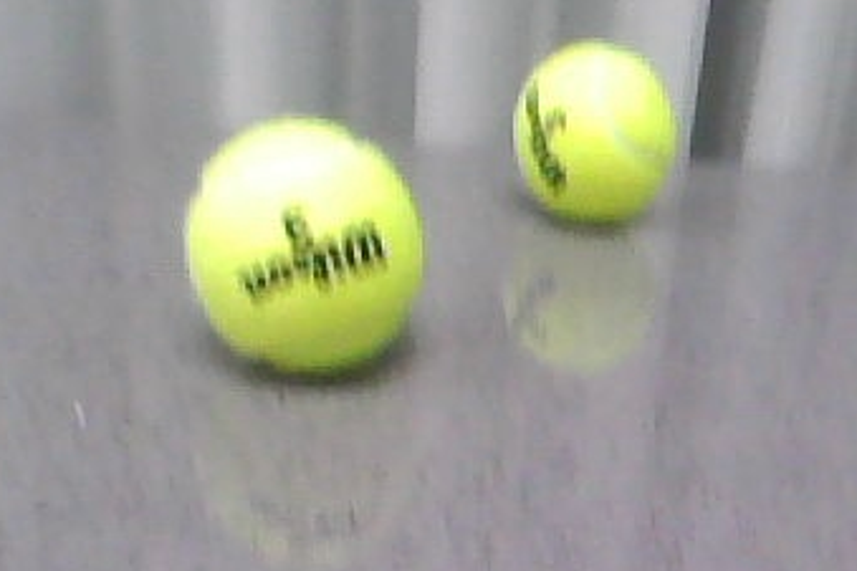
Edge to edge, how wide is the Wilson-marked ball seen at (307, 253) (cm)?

6.6

